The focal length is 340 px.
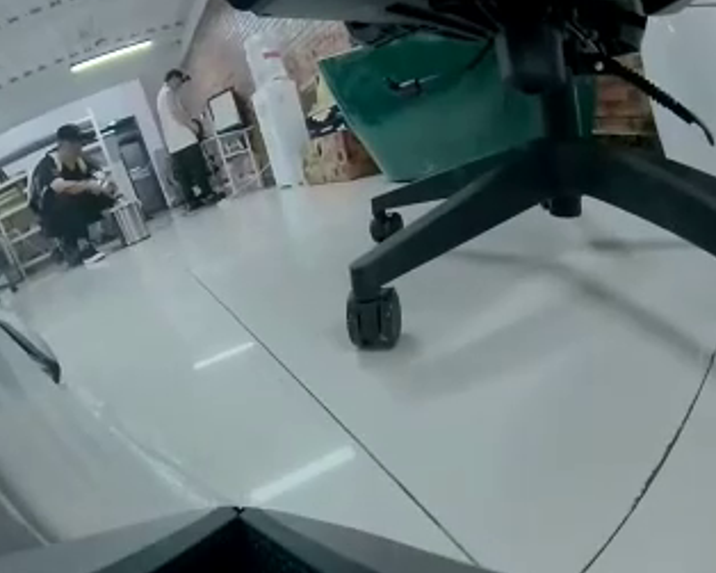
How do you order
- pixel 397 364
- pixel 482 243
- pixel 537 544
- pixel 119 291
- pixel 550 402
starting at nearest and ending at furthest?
pixel 537 544 → pixel 550 402 → pixel 397 364 → pixel 482 243 → pixel 119 291

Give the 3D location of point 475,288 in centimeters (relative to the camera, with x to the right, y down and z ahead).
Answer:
(15.4, 0.1, 47.1)

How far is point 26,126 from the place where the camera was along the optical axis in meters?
3.707

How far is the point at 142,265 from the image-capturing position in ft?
4.016

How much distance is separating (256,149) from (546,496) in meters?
4.361

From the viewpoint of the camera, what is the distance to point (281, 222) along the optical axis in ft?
4.193

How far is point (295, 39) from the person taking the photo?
2643 millimetres

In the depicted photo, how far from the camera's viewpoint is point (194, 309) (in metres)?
0.598

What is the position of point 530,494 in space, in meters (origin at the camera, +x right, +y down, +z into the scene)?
(0.114, 0.120, 0.192)

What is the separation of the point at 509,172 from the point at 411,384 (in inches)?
10.10

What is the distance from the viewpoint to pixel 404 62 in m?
1.202

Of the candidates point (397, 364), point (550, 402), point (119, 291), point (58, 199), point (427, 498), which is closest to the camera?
point (427, 498)

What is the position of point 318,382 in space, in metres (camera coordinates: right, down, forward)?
(-0.036, 0.093, 0.330)

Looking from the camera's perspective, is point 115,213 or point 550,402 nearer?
point 550,402

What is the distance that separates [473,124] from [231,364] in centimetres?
113.9

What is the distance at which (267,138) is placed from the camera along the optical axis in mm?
2841

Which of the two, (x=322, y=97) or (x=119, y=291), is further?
(x=322, y=97)

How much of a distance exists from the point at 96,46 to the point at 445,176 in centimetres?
597.2

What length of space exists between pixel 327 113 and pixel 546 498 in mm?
2304

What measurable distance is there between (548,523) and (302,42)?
3.239 m

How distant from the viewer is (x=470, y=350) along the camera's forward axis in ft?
1.128

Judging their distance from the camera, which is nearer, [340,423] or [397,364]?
[340,423]

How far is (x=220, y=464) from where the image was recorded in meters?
0.237
